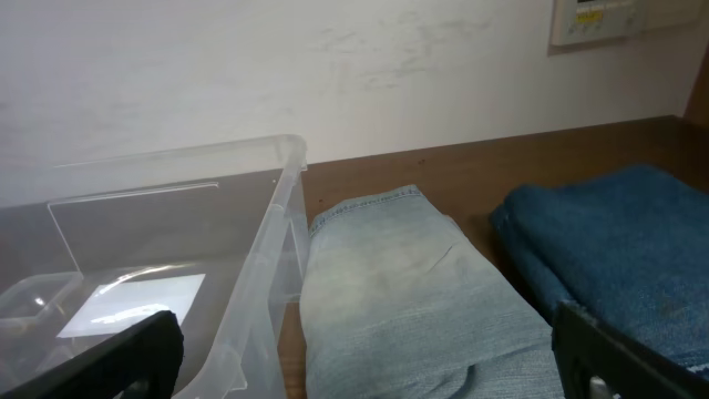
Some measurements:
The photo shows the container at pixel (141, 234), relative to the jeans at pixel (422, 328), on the left.
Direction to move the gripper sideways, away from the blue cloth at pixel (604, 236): left.
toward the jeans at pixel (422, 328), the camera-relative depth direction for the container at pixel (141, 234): closer
